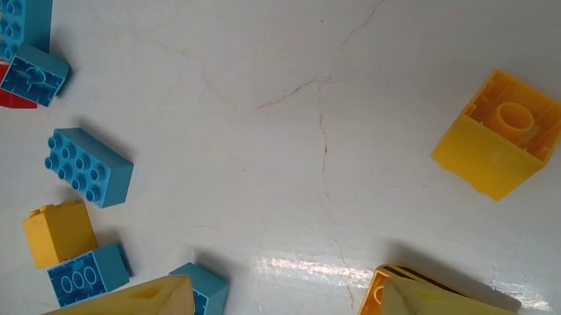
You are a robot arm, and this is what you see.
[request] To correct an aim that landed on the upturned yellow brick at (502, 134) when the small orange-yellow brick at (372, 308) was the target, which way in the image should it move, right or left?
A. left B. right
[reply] A.
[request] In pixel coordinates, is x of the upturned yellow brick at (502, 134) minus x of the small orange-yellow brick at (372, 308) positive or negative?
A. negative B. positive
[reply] B.
